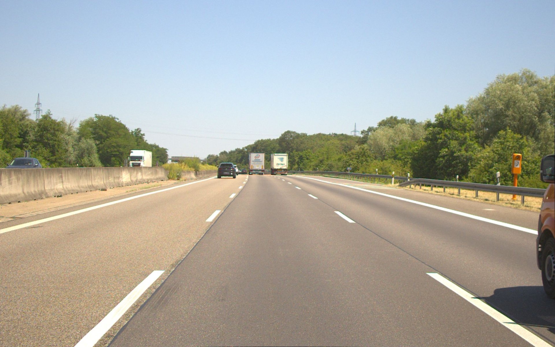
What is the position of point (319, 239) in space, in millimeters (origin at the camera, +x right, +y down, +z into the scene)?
(860, 1340, 19241)

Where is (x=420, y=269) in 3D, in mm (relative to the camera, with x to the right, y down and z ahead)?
(2053, 1401, 14032)

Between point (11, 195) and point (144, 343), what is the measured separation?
25.1 m

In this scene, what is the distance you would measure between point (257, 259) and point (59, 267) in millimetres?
3033

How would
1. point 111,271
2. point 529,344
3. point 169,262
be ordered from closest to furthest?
point 529,344
point 111,271
point 169,262

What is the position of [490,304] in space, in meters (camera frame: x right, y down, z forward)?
(2.31, 1.43, 10.67)

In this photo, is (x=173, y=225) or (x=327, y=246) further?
(x=173, y=225)

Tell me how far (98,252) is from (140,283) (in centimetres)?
410

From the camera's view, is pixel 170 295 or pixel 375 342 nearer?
pixel 375 342

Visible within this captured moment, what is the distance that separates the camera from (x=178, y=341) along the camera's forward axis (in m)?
8.33

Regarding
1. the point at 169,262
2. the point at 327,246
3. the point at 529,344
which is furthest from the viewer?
the point at 327,246

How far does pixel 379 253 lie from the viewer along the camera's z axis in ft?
53.8

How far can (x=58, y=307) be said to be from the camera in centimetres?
997

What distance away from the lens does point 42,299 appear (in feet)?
34.7

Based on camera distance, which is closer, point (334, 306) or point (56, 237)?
point (334, 306)

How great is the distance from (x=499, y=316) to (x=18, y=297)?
507 cm

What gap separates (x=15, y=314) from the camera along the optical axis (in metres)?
9.56

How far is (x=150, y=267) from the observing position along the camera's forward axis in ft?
45.4

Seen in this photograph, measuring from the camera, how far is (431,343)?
27.3 ft

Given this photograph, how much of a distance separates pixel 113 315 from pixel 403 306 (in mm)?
3013

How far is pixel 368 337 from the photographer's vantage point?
8597 mm

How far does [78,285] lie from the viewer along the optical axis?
11755mm

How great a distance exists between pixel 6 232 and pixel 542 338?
13544mm
